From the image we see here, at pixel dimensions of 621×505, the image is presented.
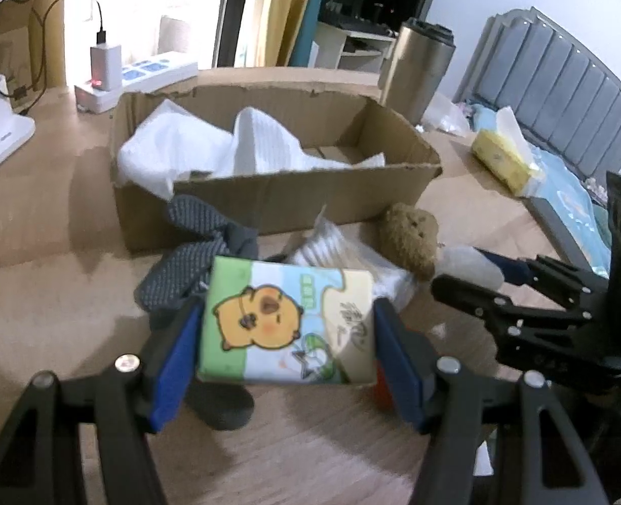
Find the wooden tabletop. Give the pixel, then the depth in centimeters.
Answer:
(34, 303), 14.3 centimeters

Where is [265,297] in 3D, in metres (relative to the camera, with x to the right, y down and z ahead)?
(-0.016, 0.016, 0.109)

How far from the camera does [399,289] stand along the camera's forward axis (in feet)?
0.69

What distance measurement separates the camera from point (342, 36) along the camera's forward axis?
3.486ft

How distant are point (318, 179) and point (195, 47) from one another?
2.38m

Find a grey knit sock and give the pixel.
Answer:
[191,258]

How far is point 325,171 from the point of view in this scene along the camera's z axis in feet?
0.62

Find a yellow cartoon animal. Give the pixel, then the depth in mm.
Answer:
(288, 321), 106 mm

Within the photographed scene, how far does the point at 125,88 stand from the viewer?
295 mm

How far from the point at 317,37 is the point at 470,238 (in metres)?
1.21

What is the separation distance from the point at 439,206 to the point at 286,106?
0.653ft

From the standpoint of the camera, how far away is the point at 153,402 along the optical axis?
65 millimetres

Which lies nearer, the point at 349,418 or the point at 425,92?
the point at 349,418

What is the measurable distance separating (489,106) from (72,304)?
7.608 feet

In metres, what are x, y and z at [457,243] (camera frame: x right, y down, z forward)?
(0.151, -0.007, 0.295)

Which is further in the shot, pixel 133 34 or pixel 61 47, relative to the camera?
pixel 133 34

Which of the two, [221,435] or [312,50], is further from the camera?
[312,50]

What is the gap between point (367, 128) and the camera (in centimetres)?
33.0

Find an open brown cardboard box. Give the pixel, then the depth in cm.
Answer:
[279, 199], 19.9 cm

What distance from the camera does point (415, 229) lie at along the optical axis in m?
0.24

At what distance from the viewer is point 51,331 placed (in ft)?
0.46
